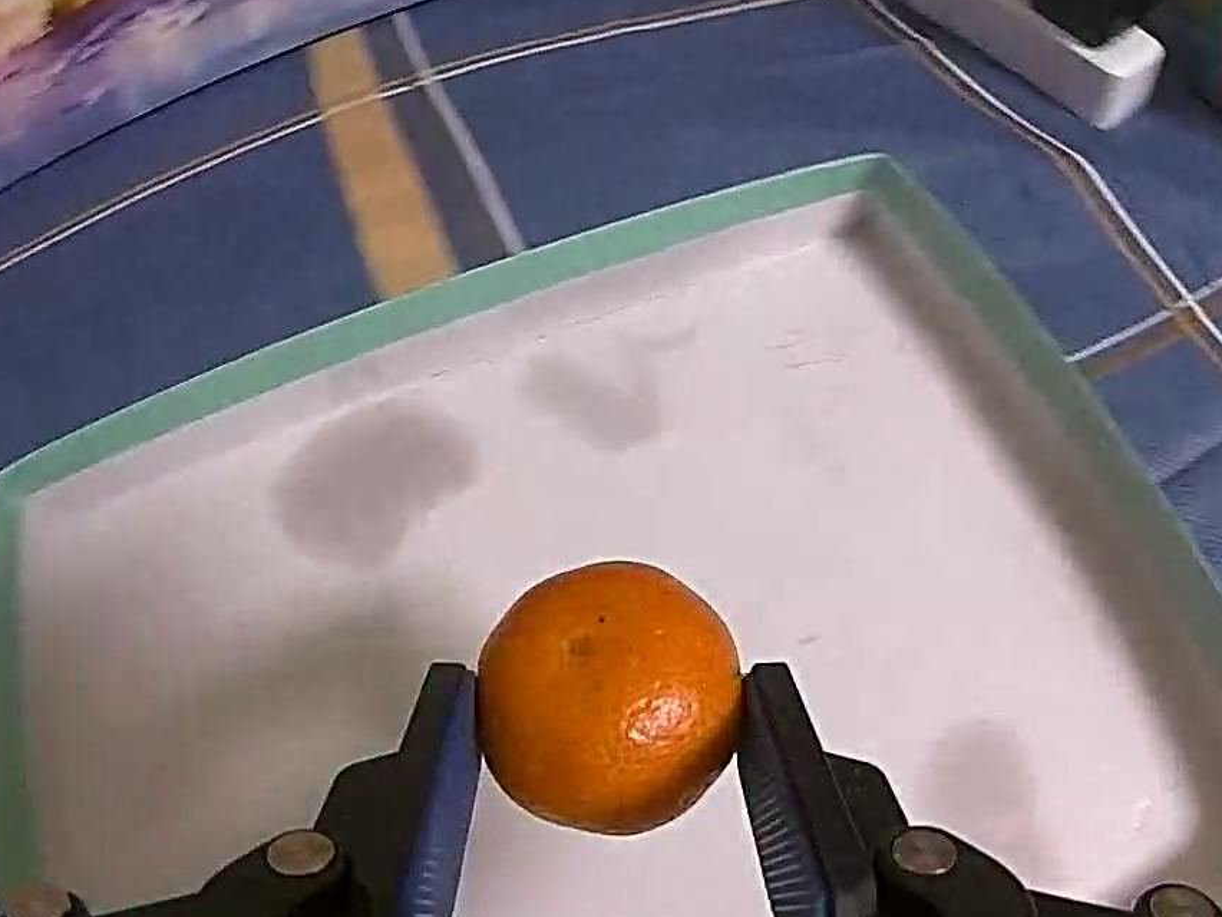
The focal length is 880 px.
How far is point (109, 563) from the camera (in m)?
0.232
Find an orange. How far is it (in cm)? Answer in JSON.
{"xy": [613, 719], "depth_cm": 10.5}
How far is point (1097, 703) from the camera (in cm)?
18.6
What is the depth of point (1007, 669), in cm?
19.4
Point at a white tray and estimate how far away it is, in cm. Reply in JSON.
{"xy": [1021, 339], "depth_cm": 21.7}
